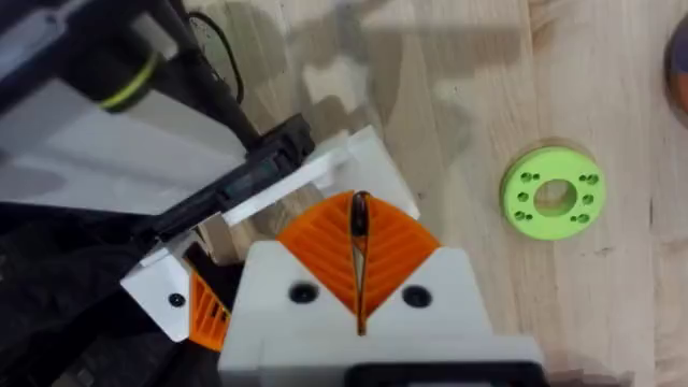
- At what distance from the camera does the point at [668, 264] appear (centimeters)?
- 39.3 cm
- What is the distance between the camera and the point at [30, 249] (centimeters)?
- 120.8 cm
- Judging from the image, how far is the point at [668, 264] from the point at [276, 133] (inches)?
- 16.5 in
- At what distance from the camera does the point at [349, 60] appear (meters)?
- 0.353 m
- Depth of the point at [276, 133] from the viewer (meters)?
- 0.199 m
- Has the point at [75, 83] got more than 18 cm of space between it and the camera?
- nope
